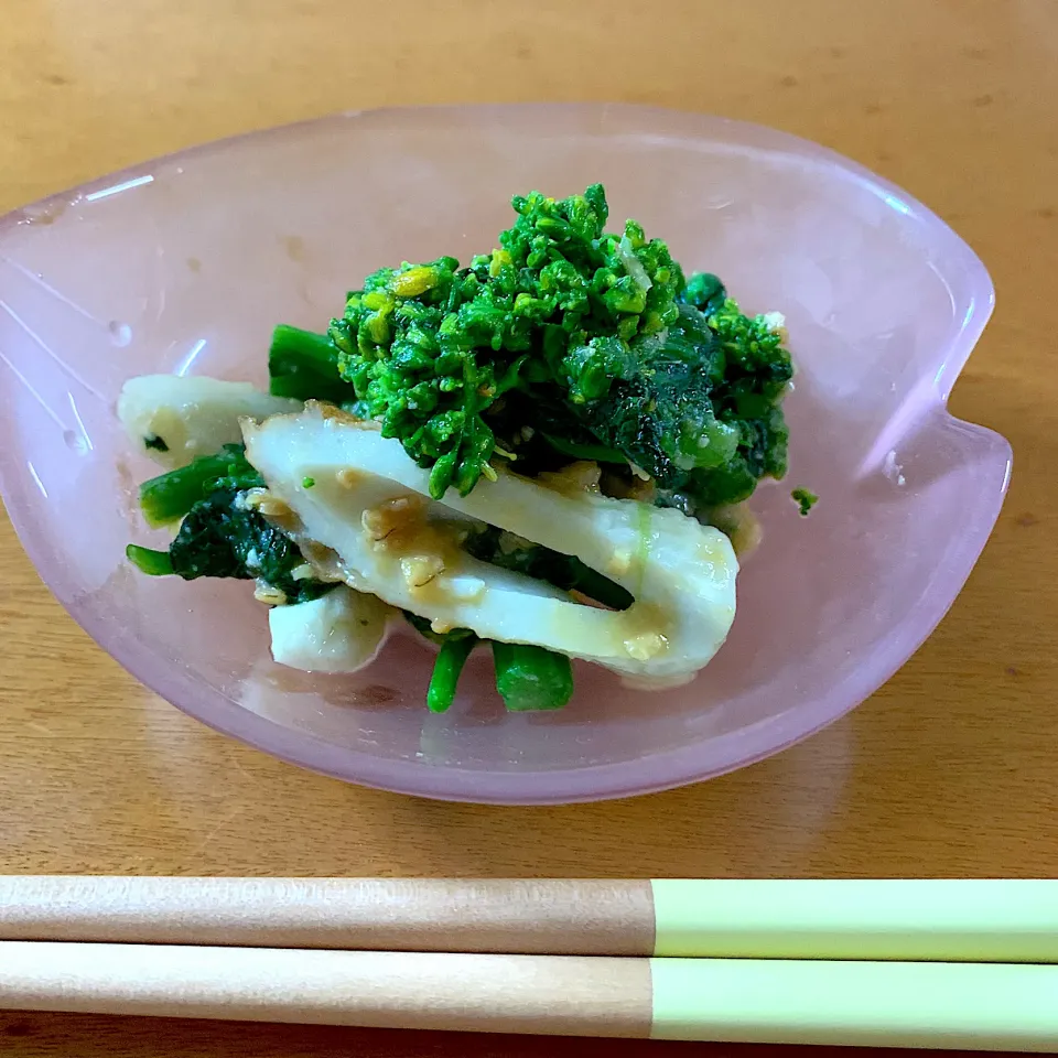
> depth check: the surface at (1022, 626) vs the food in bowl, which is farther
The surface at (1022, 626).
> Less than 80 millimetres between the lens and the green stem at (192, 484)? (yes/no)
No.
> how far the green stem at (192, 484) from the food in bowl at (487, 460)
~44 millimetres.
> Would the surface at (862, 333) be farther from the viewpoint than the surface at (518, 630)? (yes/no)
Yes.
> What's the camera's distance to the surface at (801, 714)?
~159 millimetres.
